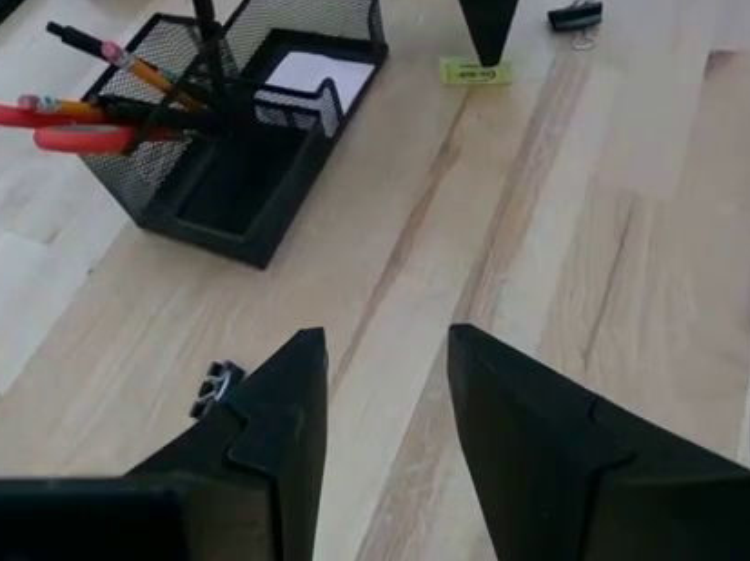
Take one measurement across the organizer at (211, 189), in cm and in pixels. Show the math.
Physical size ≈ 14.3 cm
Edges: (132, 39), (332, 152)
Apparent size = sqrt((332 - 132)^2 + (152 - 39)^2) = 230 px
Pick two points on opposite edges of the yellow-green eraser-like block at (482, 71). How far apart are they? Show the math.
Physical size ≈ 4.9 cm
Edges: (440, 71), (511, 71)
Apparent size = 511 - 440 = 71 px
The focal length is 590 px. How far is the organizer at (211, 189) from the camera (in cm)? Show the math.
Depth = focal length * physical size / apparent size = 590 * 14.3 / 230 = 36.7 cm
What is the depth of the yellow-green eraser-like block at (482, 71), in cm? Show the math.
Depth = focal length * physical size / apparent size = 590 * 4.9 / 71 = 40.7 cm
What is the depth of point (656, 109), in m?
0.370
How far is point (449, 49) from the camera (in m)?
0.439
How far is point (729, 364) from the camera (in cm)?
28.0
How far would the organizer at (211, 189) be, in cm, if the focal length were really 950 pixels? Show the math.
Depth = focal length * physical size / apparent size = 950 * 14.3 / 230 = 59.1 cm
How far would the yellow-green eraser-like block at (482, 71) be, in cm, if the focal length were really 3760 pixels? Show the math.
Depth = focal length * physical size / apparent size = 3760 * 4.9 / 71 = 259.5 cm
